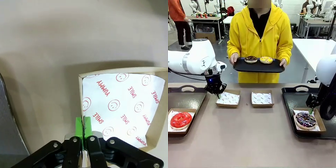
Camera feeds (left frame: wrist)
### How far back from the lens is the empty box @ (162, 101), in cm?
~17 cm

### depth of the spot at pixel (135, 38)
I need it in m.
~0.15 m

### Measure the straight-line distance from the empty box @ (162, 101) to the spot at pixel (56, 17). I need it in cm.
~19 cm

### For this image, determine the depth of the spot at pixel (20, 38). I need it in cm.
~14 cm

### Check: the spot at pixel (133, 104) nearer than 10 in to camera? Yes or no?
Yes

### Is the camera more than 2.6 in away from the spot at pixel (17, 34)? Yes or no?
Yes

